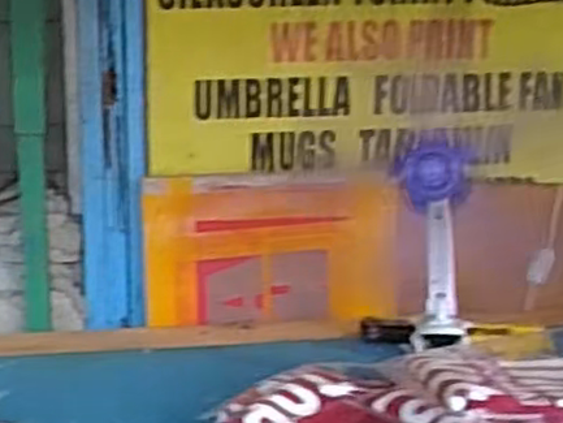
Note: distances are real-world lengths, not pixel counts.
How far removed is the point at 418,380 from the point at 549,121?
32.93 inches

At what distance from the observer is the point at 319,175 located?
1543 millimetres

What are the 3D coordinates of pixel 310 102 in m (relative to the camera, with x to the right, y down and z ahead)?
(0.041, -0.185, 1.507)

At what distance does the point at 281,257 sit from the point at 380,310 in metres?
0.18

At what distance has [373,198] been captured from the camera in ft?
5.18

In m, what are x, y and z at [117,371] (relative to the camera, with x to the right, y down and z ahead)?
(-0.234, 0.228, 1.201)

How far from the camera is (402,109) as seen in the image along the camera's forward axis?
5.134 feet

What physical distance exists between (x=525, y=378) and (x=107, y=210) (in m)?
0.79

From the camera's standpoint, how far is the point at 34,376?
1.15 m

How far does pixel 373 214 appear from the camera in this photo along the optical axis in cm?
157.8

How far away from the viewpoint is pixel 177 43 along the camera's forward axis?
142.5cm

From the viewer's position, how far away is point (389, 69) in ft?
5.06

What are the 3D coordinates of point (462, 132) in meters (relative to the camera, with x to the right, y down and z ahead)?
(0.308, -0.139, 1.625)

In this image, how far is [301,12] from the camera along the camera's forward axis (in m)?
1.48

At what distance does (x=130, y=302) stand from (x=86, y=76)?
1.323 ft

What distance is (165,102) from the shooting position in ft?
4.75
